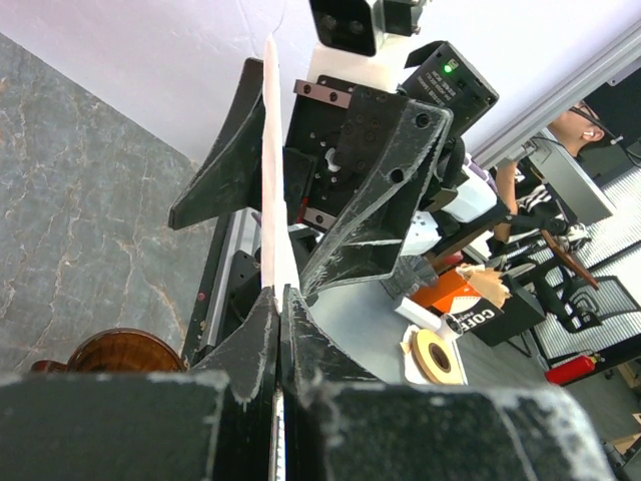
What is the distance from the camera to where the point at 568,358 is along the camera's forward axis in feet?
12.608

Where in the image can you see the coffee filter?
[273, 180]

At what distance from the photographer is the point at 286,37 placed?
64.0 cm

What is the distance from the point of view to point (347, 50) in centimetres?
26.6

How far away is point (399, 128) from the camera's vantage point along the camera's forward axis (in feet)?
0.774

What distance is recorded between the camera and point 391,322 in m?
0.834

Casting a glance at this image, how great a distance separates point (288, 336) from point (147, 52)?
2.209 ft

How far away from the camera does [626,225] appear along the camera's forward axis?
12.880 ft

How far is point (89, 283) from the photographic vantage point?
0.444 meters

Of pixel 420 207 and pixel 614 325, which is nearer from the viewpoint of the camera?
pixel 420 207

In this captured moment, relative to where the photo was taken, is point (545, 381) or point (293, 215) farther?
point (545, 381)

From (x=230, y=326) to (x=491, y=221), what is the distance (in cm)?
36.8

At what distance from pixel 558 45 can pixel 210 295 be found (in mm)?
629

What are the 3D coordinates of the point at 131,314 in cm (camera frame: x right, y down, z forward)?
(-20.8, 8.1, 45.9)

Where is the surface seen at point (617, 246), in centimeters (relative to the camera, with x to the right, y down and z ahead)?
(255.2, 4.8, 391.7)

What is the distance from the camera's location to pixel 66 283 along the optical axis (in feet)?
1.391

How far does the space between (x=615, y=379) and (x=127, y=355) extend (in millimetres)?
4881

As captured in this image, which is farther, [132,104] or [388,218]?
[132,104]
